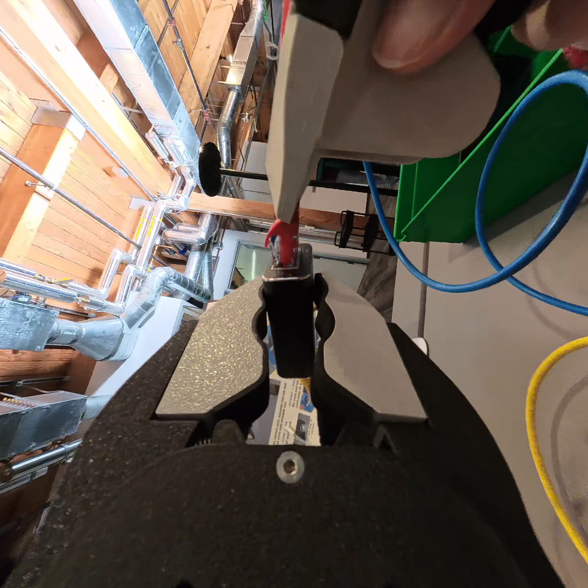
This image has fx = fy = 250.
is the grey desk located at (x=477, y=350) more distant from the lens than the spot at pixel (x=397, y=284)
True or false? false
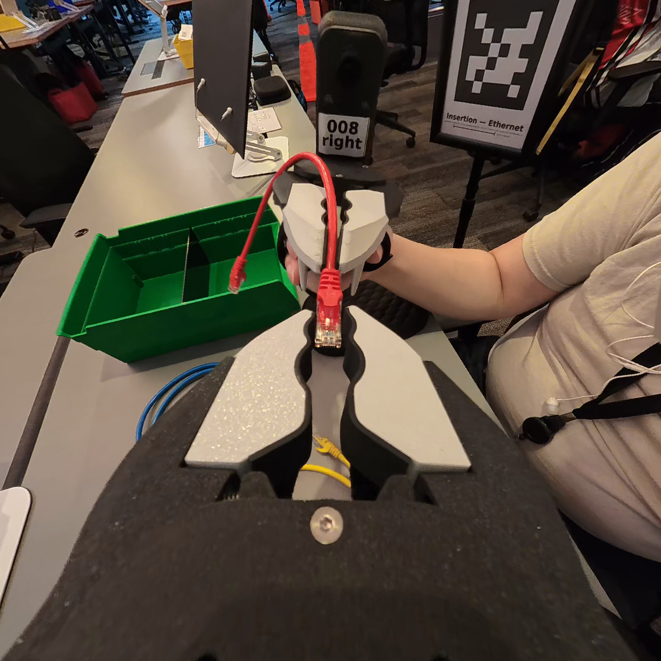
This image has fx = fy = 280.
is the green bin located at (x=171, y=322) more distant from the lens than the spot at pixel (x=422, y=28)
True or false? false
